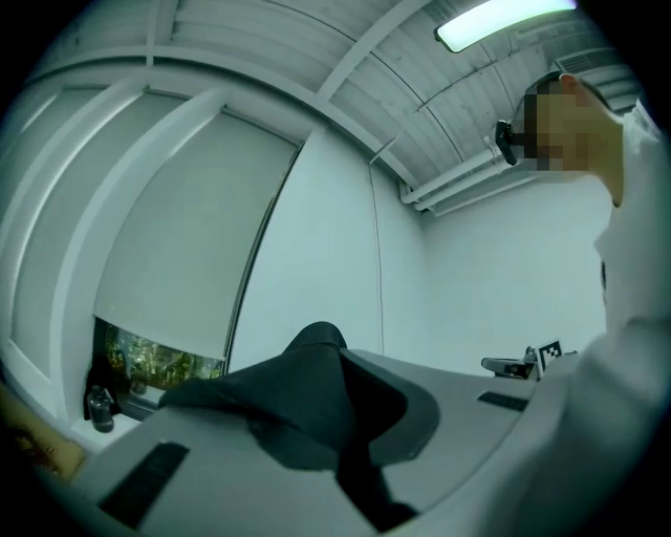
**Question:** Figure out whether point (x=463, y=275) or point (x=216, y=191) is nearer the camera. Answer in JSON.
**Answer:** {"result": "point (x=216, y=191)"}

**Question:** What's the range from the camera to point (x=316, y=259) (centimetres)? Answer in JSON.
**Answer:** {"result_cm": 77.4}

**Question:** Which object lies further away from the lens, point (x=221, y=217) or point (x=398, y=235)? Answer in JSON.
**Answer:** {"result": "point (x=398, y=235)"}

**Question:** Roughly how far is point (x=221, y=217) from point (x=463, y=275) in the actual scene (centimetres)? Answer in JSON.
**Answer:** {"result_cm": 182.8}

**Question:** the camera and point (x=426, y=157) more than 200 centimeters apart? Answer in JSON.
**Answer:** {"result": false}

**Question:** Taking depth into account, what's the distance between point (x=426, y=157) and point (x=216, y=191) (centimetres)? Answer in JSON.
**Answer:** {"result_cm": 180.5}

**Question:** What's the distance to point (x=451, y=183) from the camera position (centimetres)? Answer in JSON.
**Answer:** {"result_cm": 128.6}

